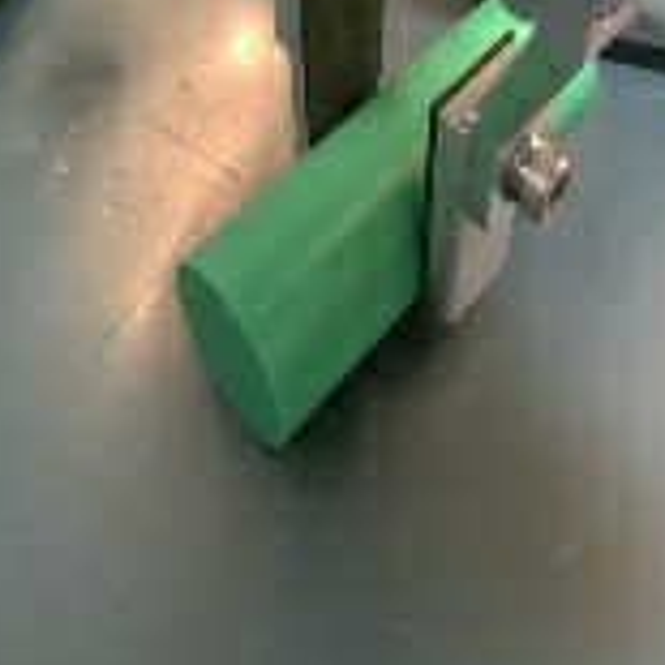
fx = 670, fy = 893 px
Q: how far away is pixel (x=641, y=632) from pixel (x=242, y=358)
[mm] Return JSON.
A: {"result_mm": 85}
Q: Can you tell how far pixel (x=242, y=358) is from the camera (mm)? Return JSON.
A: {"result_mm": 135}
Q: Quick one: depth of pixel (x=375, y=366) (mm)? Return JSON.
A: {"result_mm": 146}
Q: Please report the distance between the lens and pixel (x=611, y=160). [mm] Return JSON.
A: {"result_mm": 174}
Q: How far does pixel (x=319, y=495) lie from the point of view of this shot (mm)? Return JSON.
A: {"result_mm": 133}
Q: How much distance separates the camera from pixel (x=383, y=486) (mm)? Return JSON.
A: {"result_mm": 134}
